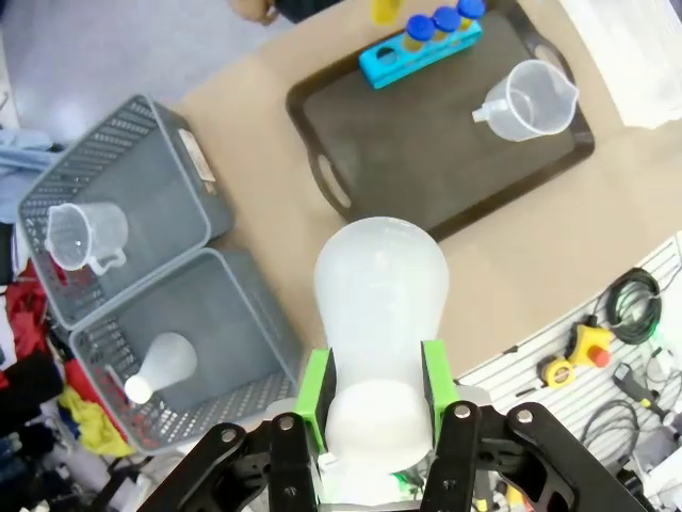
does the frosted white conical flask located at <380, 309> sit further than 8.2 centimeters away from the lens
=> yes
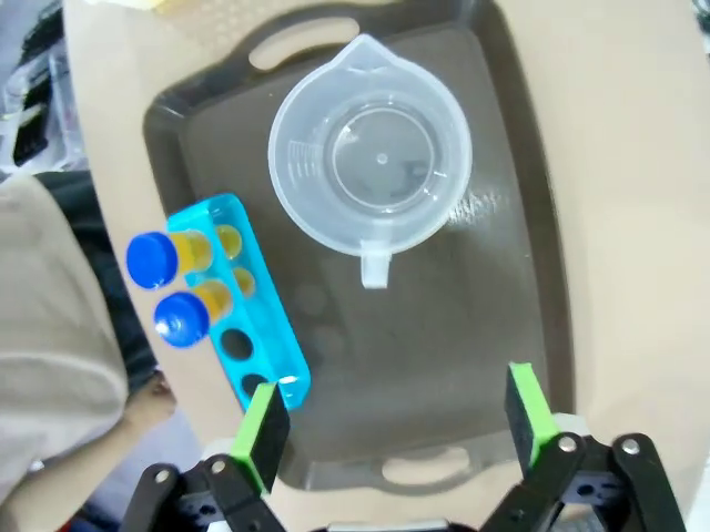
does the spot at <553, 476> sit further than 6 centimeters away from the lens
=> yes
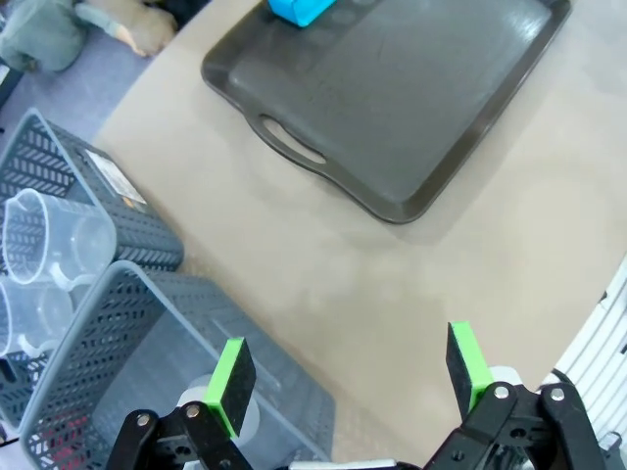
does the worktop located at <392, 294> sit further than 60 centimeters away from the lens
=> no
